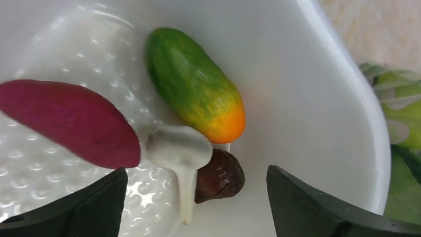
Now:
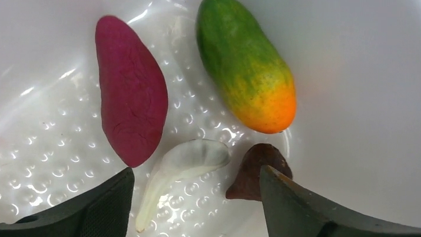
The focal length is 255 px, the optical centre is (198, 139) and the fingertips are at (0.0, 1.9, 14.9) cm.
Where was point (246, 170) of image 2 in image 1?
[203, 174]
